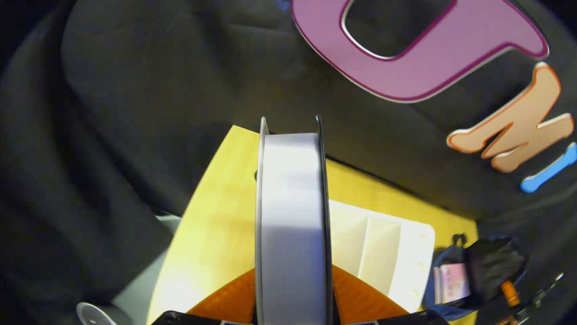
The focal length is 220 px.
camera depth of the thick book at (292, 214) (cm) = 10.8
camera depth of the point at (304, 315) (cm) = 7.7
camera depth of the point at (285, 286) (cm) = 8.7
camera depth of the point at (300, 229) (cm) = 10.4
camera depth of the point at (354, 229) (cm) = 37.5
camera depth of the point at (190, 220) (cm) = 40.5
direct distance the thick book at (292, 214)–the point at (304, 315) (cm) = 5.9
